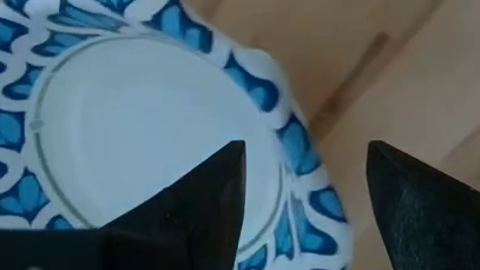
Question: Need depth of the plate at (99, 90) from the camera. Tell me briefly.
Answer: Maybe 183 millimeters.

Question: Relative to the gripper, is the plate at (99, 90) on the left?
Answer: Yes

